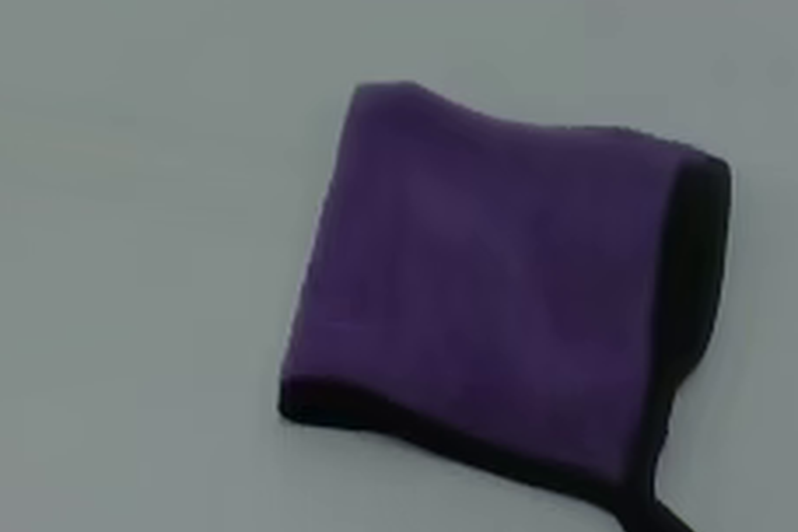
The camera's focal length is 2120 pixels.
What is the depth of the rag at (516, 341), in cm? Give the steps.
Actual span ≈ 11.0 cm
Endpoints: (301, 288), (685, 384)
Span in the image = √((685 − 301)² + (384 − 288)²) = 396 px
Distance from the camera = focal length × actual span ÷ span in the image = 2120 × 11.0 ÷ 396 = 58.9 cm
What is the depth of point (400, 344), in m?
0.586
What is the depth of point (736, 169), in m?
0.651
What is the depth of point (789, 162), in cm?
65.3
